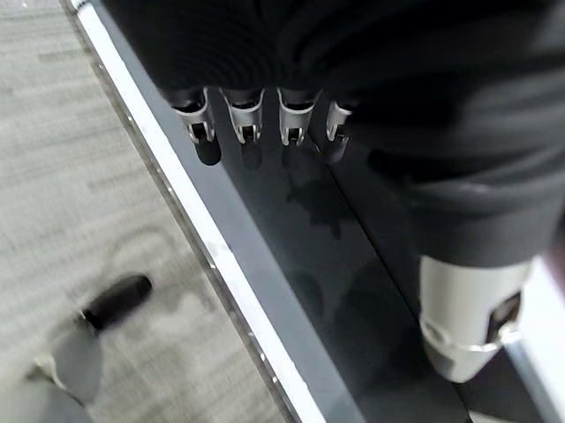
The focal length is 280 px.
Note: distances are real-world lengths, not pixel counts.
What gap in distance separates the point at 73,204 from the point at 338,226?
1.657 feet

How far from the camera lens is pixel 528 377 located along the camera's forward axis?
0.686 feet

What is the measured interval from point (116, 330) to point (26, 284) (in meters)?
0.16

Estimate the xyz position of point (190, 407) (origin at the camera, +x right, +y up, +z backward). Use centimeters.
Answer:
(-19.0, -35.1, -53.6)

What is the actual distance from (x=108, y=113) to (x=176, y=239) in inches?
11.21

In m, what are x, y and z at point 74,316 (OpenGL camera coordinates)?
(-0.370, -0.155, -0.477)

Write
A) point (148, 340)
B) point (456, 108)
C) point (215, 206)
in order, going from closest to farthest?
point (456, 108), point (215, 206), point (148, 340)

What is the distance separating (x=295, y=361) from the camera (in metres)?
0.48

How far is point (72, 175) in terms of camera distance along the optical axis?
1.670 feet

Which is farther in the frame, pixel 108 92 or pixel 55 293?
pixel 108 92

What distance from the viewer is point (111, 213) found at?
0.53m

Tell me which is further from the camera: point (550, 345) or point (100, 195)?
point (100, 195)

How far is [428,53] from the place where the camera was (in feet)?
0.14

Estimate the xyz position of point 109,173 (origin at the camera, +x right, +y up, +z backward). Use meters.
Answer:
(-0.348, 0.106, -0.537)

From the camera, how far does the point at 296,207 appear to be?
0.54m

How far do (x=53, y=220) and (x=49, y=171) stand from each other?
9.1 cm

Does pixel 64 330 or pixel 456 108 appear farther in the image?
pixel 64 330

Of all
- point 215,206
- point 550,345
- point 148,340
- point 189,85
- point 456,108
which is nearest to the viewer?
point 456,108

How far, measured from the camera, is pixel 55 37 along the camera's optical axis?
53.0 cm

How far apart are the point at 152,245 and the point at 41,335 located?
0.22 metres

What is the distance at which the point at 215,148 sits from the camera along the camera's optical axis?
0.17 metres

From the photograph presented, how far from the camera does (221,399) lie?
565mm

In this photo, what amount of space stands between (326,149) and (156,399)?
574 mm
